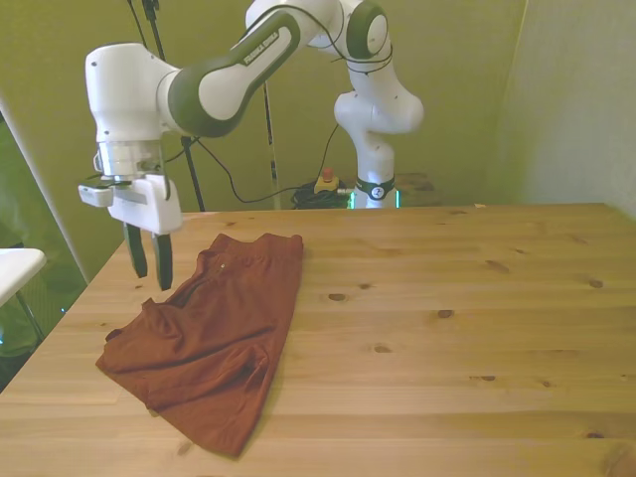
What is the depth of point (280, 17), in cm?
58.9
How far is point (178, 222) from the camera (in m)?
0.537
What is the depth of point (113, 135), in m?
0.523
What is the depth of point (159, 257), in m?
0.573
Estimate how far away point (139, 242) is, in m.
0.644
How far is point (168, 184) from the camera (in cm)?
51.4
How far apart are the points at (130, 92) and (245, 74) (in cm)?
15.6
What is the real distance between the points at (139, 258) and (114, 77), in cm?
28.7
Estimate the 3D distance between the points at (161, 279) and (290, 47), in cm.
41.4
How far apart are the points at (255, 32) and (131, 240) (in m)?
0.380
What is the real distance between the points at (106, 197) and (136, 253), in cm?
10.5
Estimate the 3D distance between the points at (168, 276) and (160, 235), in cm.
7.5
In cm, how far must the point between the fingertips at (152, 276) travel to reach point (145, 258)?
4.5
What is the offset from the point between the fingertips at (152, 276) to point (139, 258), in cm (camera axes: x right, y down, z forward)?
-3.0, -2.8, 2.0
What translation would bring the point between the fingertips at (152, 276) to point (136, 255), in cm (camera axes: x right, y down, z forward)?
-3.3, -3.3, 1.5
